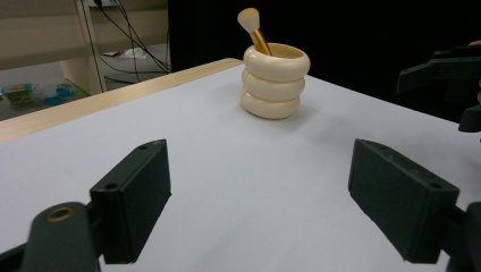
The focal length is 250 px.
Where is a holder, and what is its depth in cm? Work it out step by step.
Position in the image: (276, 81)
Opposite edges: (243, 72), (302, 88)
Apparent span = √((302 − 243)² + (88 − 72)²) = 61 px
Real span ≈ 9.5 cm
Depth = focal length × real span / apparent span = 250 × 9.5 / 61 = 38.9 cm
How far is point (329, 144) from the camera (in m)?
0.364
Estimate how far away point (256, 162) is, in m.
0.313
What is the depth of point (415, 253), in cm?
7.0
